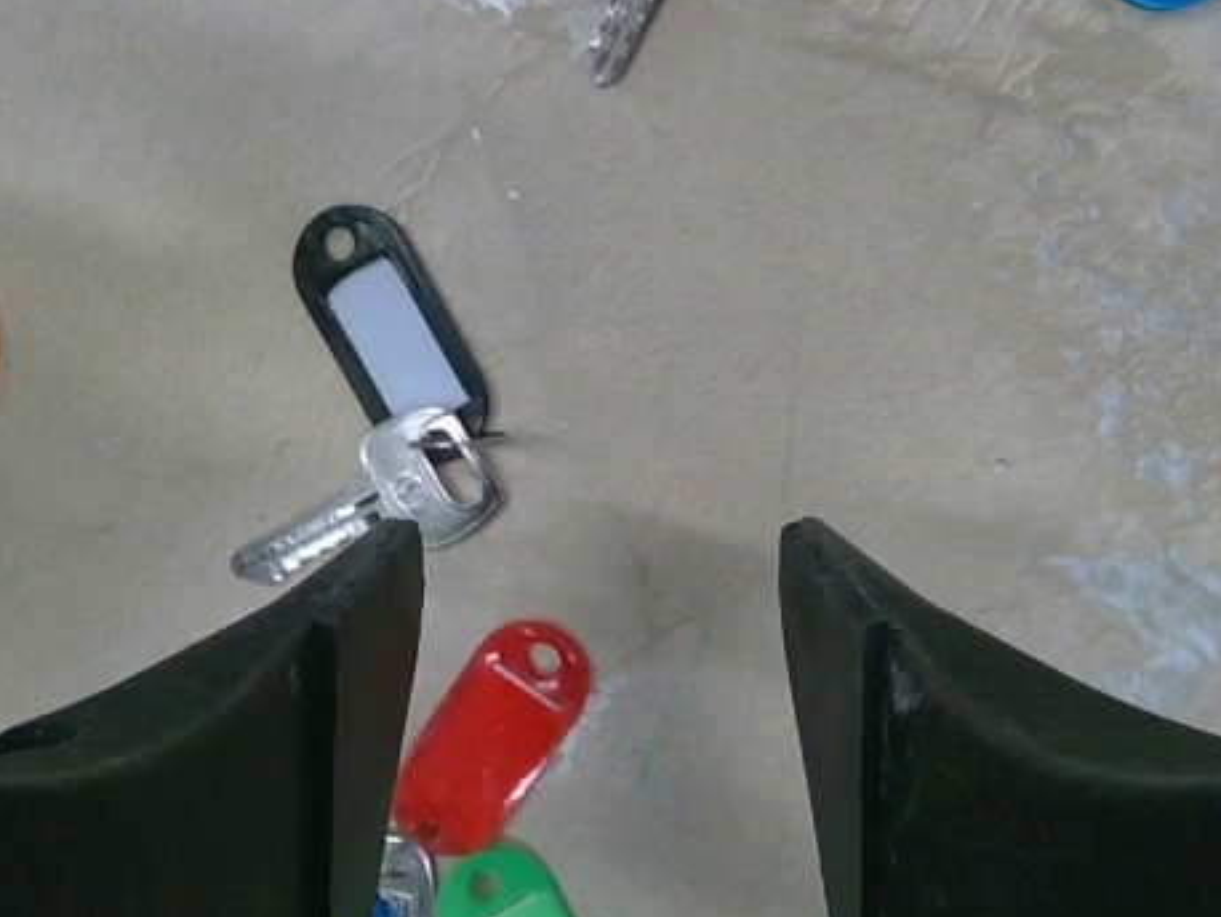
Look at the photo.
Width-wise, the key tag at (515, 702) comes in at 0.9 in.
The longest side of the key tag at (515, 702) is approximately 1.9 in.
